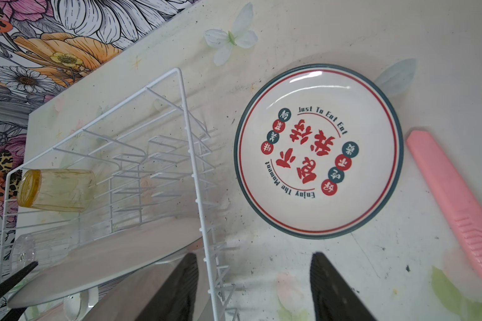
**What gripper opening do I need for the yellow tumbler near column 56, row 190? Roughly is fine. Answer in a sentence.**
A gripper closing on the yellow tumbler near column 56, row 190 needs an opening of about 7 centimetres.

